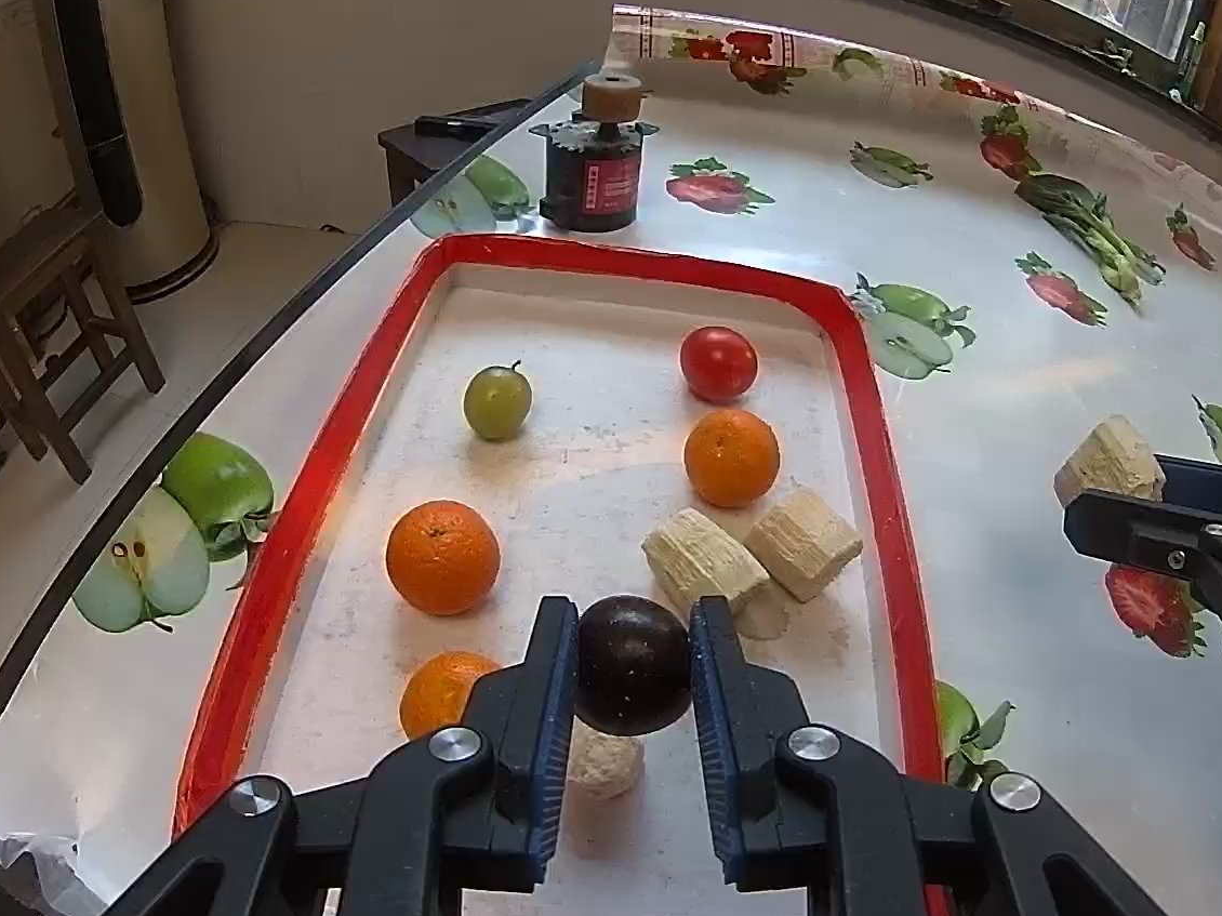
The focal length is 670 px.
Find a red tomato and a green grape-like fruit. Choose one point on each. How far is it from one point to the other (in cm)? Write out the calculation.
Red tomato: at (717, 363), depth ≈ 27.1 cm
Green grape-like fruit: at (497, 401), depth ≈ 25.0 cm
Offset in the image plane ≈ 8.8 cm
Depth offset = 27.1 − 25.0 = 2.1 cm
Distance = √(offset in the image plane² + depth offset²) = √(8.8² + 2.1²) = 9.0 cm
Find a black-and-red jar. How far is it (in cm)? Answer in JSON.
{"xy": [600, 174], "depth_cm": 36.1}
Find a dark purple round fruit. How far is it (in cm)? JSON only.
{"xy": [633, 679], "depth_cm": 10.8}
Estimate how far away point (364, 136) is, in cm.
151.7
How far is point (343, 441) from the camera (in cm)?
23.1
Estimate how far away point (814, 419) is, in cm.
28.8
